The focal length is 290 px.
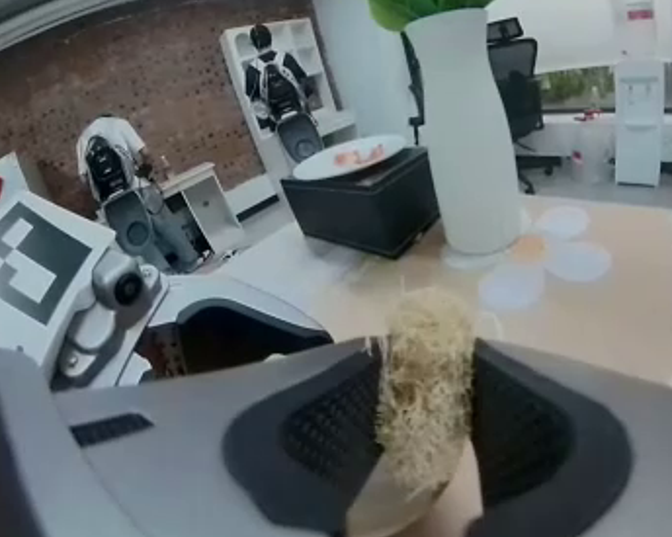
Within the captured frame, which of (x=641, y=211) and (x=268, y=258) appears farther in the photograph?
(x=268, y=258)

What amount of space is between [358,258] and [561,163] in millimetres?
2082

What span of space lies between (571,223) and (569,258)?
0.062m

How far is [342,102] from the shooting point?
3487 mm

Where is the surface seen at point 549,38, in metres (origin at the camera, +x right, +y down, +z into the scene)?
(1.592, -1.804, 1.424)

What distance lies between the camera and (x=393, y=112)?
9.785ft

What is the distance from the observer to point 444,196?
271 millimetres

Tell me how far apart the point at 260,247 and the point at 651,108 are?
6.745 feet

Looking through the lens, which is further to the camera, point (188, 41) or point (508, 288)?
point (188, 41)

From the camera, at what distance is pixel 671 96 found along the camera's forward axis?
92.0 cm

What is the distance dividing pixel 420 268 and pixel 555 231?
6.08 inches

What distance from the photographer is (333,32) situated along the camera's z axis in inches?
114.36

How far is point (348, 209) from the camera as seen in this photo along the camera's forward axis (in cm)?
33.5

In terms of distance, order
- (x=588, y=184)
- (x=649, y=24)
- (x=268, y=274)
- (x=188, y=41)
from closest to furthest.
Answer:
(x=268, y=274)
(x=649, y=24)
(x=588, y=184)
(x=188, y=41)

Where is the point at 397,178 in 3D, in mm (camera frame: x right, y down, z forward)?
(63, -95, 302)

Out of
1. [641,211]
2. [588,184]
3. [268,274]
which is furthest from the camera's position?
[588,184]

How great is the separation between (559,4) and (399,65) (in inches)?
69.91

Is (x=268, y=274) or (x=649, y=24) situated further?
(x=649, y=24)

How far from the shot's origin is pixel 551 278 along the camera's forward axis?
0.709 feet

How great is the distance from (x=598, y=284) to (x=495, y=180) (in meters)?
0.133

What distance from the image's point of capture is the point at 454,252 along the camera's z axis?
302 millimetres

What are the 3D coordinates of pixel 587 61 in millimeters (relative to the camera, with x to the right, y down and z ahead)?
(1844, -1551, 1315)

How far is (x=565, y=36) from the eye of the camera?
131.7cm
